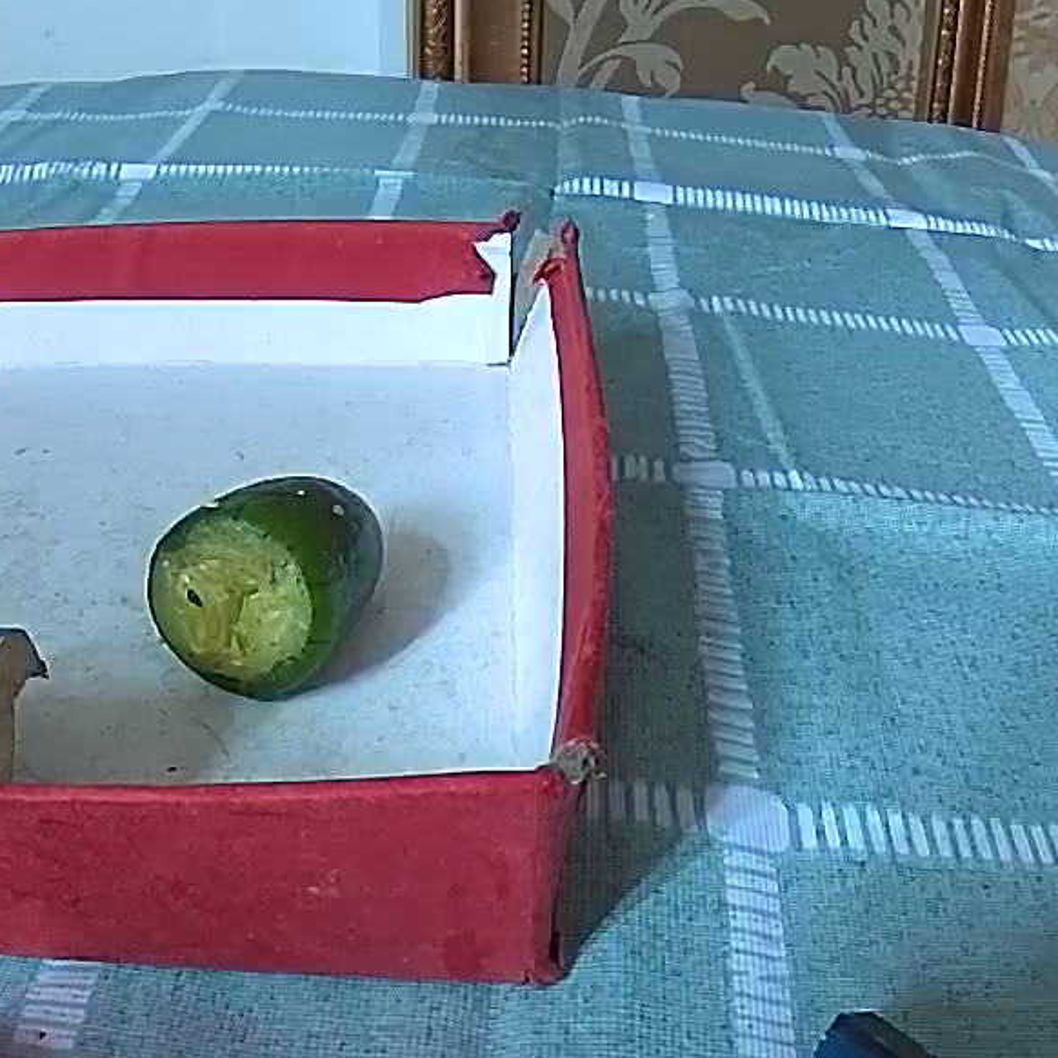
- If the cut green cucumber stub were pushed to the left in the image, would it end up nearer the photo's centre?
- No.
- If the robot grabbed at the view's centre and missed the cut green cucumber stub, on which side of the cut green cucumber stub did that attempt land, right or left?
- Right.
